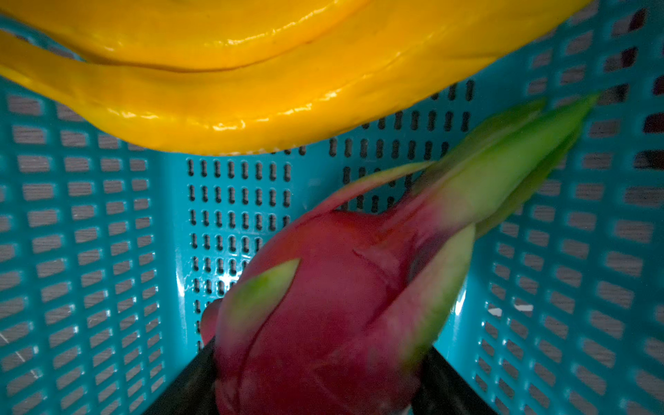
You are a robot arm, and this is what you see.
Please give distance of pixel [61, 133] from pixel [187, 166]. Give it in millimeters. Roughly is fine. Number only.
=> 55
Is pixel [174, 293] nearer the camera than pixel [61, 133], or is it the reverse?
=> pixel [61, 133]
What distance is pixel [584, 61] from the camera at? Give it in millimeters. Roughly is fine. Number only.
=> 88
